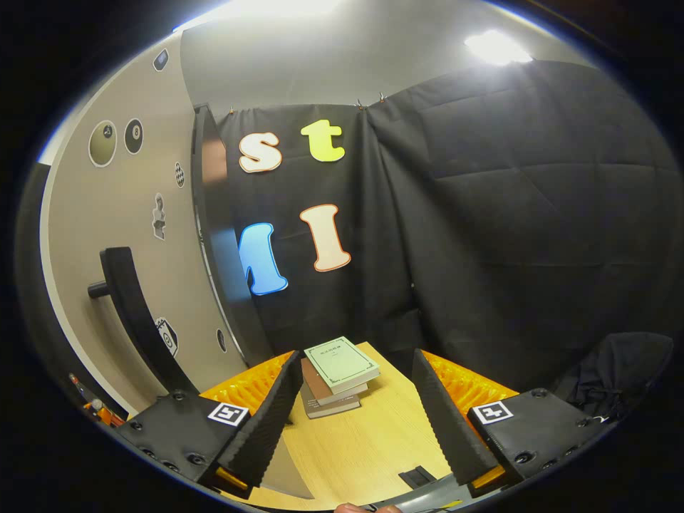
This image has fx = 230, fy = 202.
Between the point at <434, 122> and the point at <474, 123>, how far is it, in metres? About 0.18 metres.
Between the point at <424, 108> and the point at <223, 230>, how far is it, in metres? About 0.95 metres.
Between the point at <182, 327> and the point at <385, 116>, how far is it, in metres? About 1.21 metres.
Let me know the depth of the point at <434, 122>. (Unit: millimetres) About 721 millimetres.
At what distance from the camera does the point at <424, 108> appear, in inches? About 29 inches.
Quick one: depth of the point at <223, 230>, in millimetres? About 490 millimetres.
